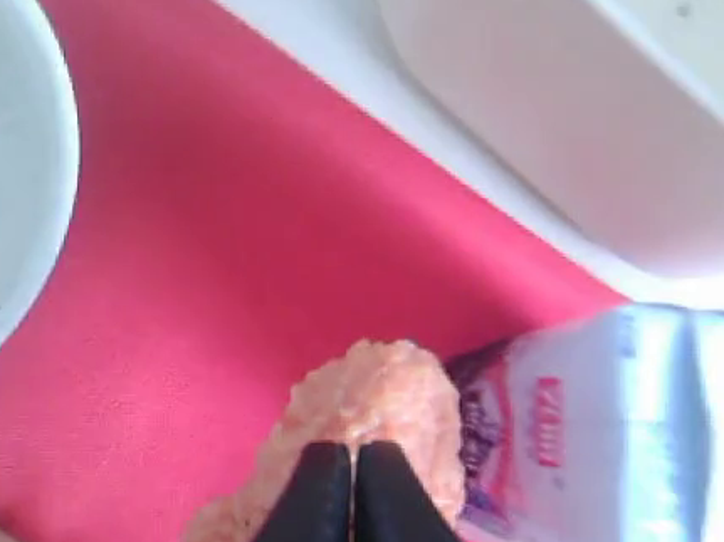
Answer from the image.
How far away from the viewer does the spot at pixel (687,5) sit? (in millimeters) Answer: Its depth is about 266 mm.
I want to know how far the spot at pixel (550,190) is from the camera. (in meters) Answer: Approximately 0.239 m.
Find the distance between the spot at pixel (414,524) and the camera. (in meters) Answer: The spot at pixel (414,524) sits about 0.091 m away.
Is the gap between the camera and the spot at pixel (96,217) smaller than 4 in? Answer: No.
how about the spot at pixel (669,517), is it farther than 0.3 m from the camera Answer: No.
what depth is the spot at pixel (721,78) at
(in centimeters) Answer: Looks like 26.4 cm.
